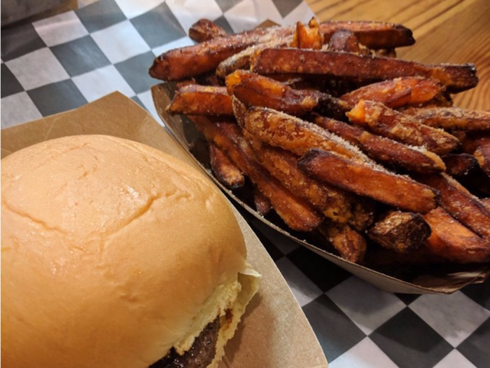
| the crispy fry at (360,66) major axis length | 9.1 cm. |
